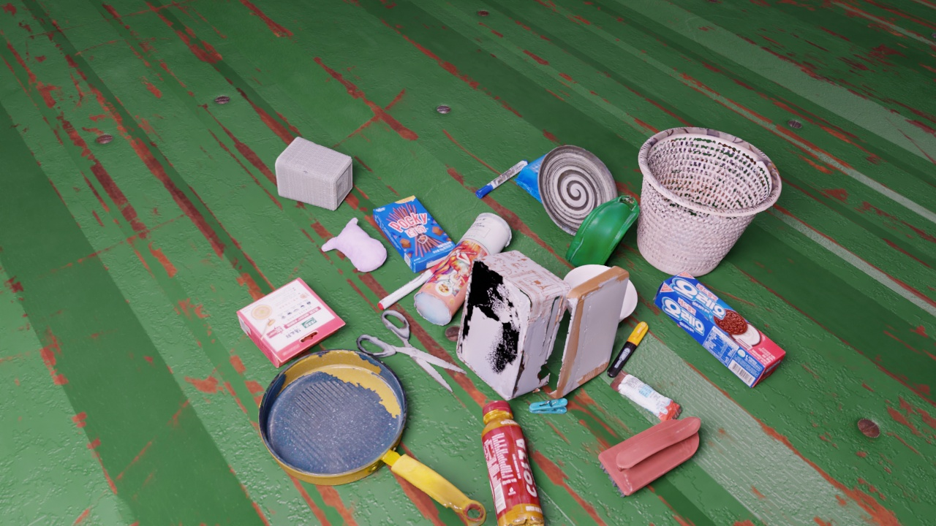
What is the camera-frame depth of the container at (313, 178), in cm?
123.3
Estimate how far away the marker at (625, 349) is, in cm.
104.5
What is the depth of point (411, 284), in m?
1.10
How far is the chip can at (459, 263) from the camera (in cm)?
110.7
